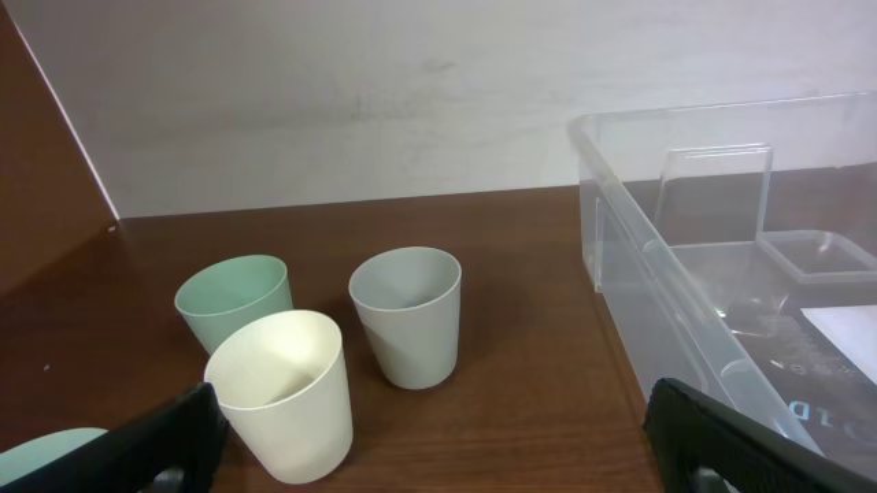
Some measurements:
- Relative to my fingertips, how far to the side is the mint cup near column 236, row 292?
- Left 163 millimetres
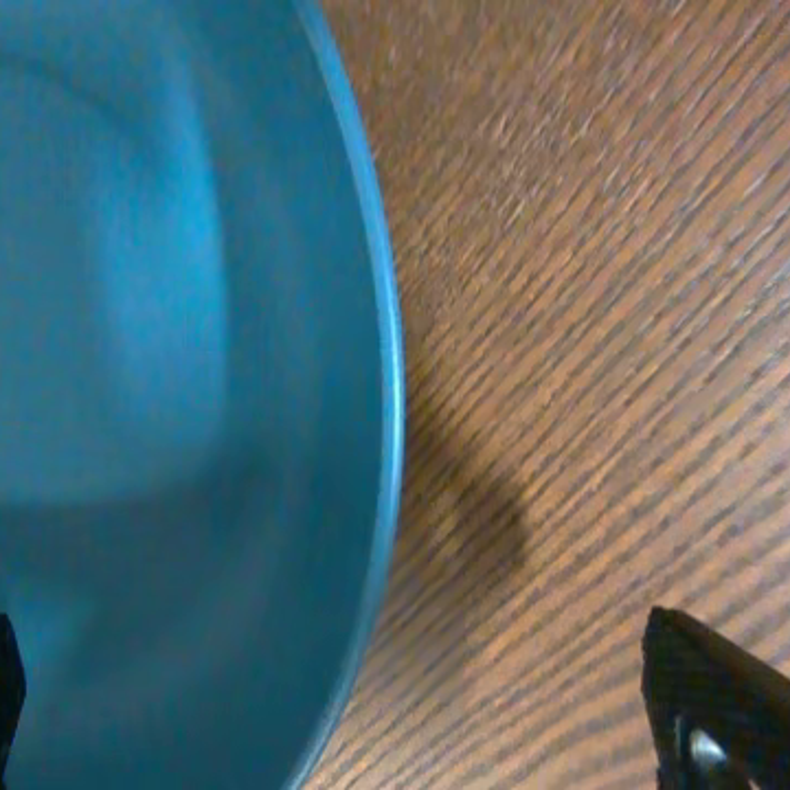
- Relative to my fingertips, how far to the side is the blue bowl near column 12, row 321?
- Left 63 millimetres
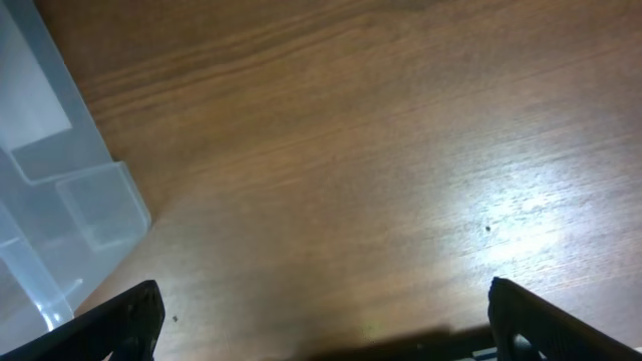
- Relative to my fingertips, how far to the side is the container near column 74, row 216?
- Left 236 millimetres
